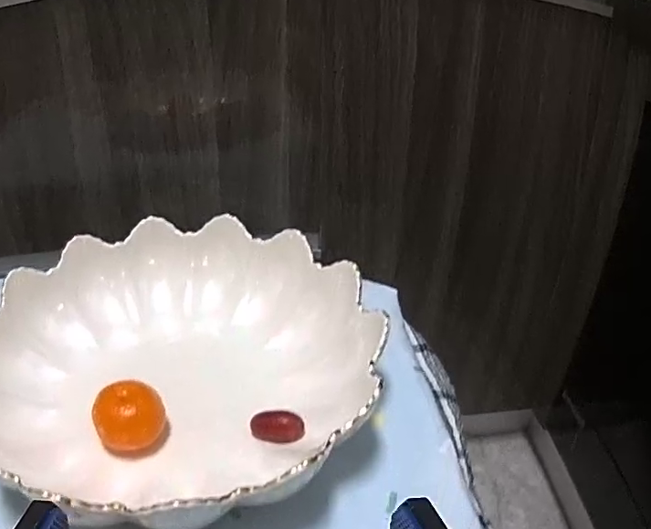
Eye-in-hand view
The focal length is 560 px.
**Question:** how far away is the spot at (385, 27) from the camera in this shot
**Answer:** I'd say 567 mm.

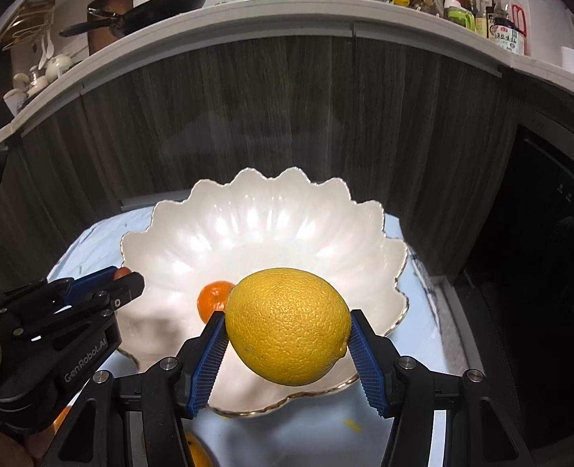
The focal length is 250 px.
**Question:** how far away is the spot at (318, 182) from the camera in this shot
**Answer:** I'd say 518 mm.

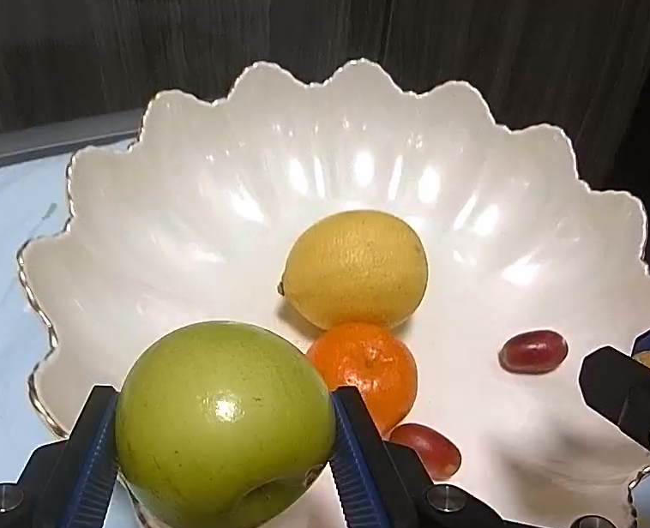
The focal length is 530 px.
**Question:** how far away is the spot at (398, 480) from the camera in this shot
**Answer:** I'd say 82 mm.

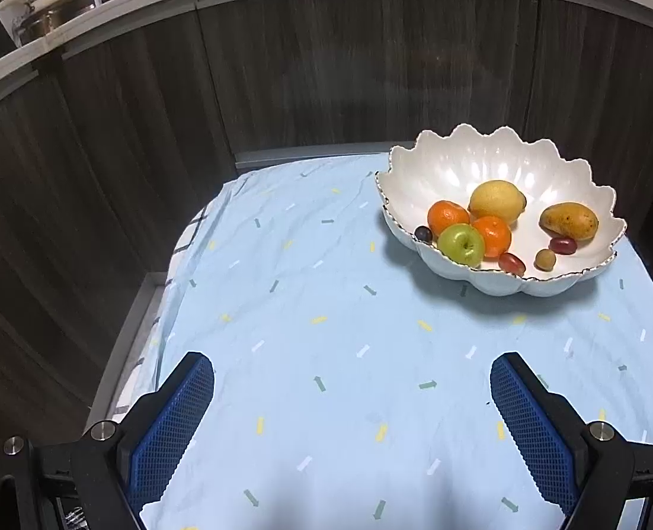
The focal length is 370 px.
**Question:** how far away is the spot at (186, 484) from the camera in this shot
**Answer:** I'd say 237 mm.

